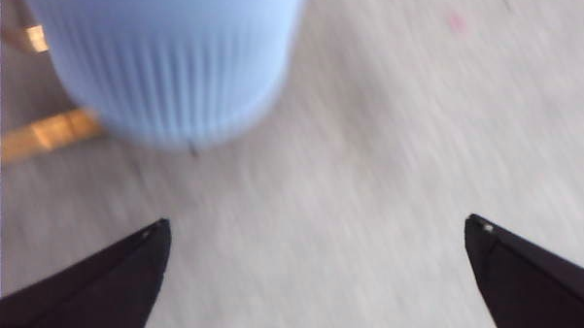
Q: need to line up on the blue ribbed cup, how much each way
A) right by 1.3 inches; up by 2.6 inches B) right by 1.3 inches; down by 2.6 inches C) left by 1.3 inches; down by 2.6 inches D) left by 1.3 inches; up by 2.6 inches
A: D
